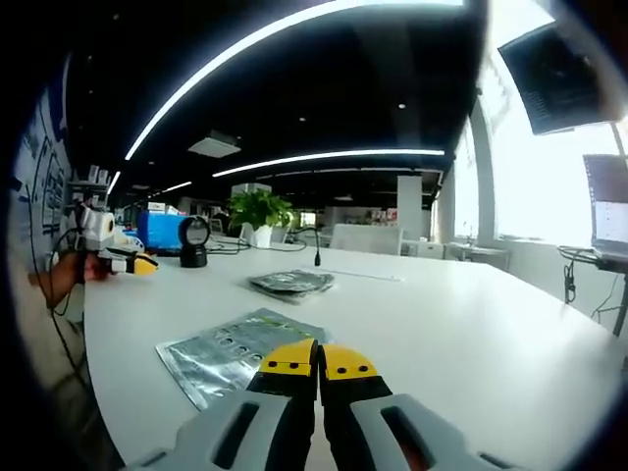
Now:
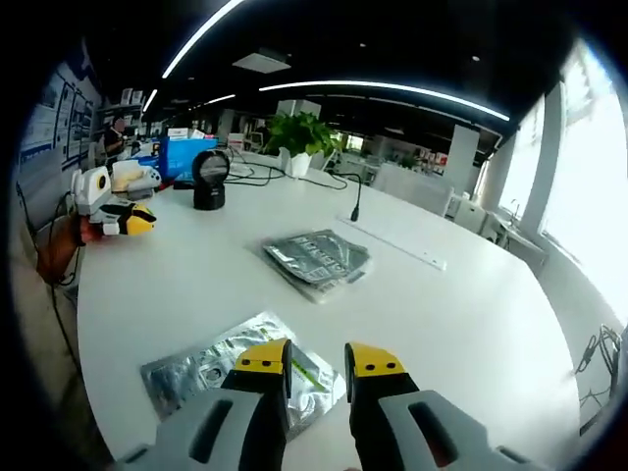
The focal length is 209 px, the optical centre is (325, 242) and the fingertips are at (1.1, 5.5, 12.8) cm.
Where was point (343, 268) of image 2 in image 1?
[315, 285]
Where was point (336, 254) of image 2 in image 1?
[307, 279]
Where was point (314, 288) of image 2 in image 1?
[295, 296]
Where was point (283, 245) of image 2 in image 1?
[264, 278]
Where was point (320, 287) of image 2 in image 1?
[300, 294]
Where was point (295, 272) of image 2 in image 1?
[279, 288]
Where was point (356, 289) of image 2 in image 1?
[328, 296]
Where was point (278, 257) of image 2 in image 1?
[262, 284]
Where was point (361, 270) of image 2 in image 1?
[329, 285]
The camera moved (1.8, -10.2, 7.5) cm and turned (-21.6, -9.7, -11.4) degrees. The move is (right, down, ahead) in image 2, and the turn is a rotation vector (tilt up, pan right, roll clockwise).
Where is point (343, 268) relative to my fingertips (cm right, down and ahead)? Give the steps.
Same point in image 1: (315, 285)
Lens distortion: small
Corrected for the turn = (315, 285) rotated by (21.6, 9.7, 11.4) degrees = (350, 206)
Shift in y = 206 - 268 = -62 px
Pixels from centre = 206 - 242 = -36 px
Depth = (focal length · move down - pixels from centre · move ahead) / shift = (209 · (-10.2) - (-36) · 7.5) / (-62) = (-2131.8 - (-270)) / (-62) = -1861.8 / (-62) = 30.0 cm
Right of the camera = (x - centre x) · depth / focal length = (343 - 325) · 30.0 / 209 = 2.6 cm
Down from the camera = (y - centre y) · depth / focal length = (268 - 242) · 30.0 / 209 = 3.7 cm
Offset = (right, down, depth) - fingertips = (2.6, 3.7, 30.0) - (1.1, 5.5, 12.8) = (1.5, -1.8, 17.2) cm
Is that point where the fingertips would close? no
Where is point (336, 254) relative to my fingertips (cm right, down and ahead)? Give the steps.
Same point in image 1: (307, 279)
Lens distortion: small
Corrected for the turn = (307, 279) rotated by (21.6, 9.7, 11.4) degrees = (344, 199)
Shift in y = 199 - 254 = -55 px
Pixels from centre = 199 - 242 = -43 px
Depth = (focal length · move down - pixels from centre · move ahead) / shift = (209 · (-10.2) - (-43) · 7.5) / (-55) = (-2131.8 - (-322.5)) / (-55) = -1809.3 / (-55) = 32.9 cm
Right of the camera = (x - centre x) · depth / focal length = (336 - 325) · 32.9 / 209 = 1.7 cm
Down from the camera = (y - centre y) · depth / focal length = (254 - 242) · 32.9 / 209 = 1.9 cm
Offset = (right, down, depth) - fingertips = (1.7, 1.9, 32.9) - (1.1, 5.5, 12.8) = (0.6, -3.6, 20.1) cm
Is that point where the fingertips would close? no
